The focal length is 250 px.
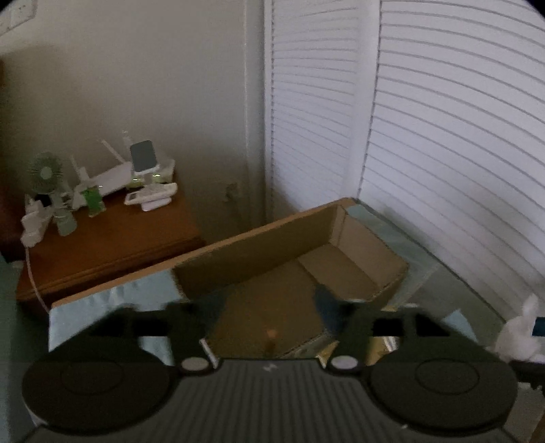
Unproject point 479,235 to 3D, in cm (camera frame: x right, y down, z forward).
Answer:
(30.5, 1.0, 27.5)

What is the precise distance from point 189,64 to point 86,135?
37.9cm

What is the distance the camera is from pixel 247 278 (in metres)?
0.310

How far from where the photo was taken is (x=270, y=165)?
90.2cm

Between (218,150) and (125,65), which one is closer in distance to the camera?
(125,65)

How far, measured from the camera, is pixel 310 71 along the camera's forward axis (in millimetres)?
536

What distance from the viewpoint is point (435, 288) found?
292 millimetres

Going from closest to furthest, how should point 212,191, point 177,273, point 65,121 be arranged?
point 177,273 → point 65,121 → point 212,191

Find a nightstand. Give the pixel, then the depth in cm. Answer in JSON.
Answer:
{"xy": [102, 235], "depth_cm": 47.8}

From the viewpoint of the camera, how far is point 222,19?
57.8 cm

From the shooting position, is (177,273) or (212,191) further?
(212,191)

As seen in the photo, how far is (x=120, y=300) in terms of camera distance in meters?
0.287

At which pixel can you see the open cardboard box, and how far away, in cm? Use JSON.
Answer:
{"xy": [357, 273], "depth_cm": 32.3}

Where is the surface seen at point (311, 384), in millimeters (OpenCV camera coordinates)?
(10, 37, 51)

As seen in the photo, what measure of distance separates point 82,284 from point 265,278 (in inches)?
14.89

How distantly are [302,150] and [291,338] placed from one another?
55.8 centimetres

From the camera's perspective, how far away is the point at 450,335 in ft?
0.212

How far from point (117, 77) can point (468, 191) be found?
86.0cm

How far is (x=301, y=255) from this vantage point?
34.5cm
